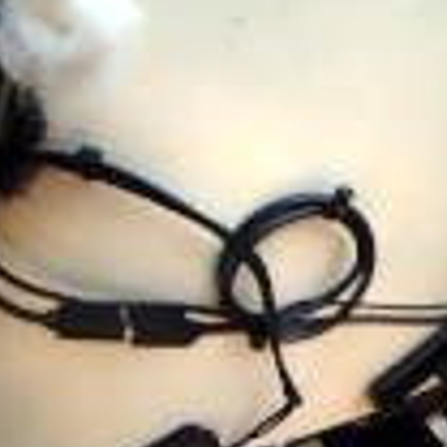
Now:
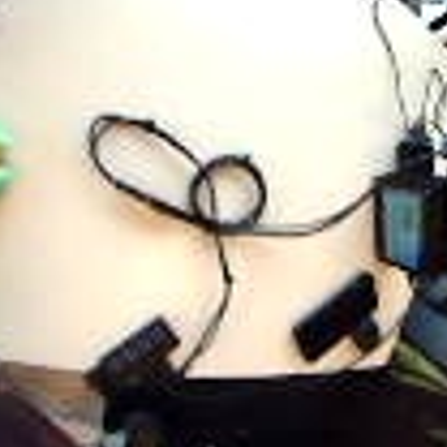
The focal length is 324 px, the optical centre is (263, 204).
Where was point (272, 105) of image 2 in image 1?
[399, 68]
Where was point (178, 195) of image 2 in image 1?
[198, 289]
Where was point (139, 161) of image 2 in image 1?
[100, 244]
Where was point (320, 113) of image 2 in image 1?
out of view
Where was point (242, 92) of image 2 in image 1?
[337, 41]
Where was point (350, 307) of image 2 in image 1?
[446, 351]
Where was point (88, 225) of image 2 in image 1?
[41, 358]
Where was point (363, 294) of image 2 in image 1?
out of view
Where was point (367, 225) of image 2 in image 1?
out of view
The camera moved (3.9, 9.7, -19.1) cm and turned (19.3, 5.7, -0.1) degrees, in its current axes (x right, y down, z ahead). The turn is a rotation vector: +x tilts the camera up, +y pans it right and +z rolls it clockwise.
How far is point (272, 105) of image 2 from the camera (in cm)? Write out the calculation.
In image 1: (399, 68)
Lens distortion: too large to triangulate
Depth ≈ 35.1 cm
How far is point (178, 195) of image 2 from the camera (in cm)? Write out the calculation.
In image 1: (198, 289)
Lens distortion: small
Without the rotation = (198, 289) rotated by (-19.3, -5.7, 0.1) degrees = (149, 427)
Disparity in y = 427 − 195 = 232 px
Pixels from centre = 427 − 204 = 223 px
Depth = (focal length × move down − pixels from centre × move ahead) ÷ disparity = (324 × 9.7 − 223 × (-19.1)) ÷ 232 = (3142.8 − (-4259.3)) ÷ 232 = 7402.1 ÷ 232 = 31.9 cm
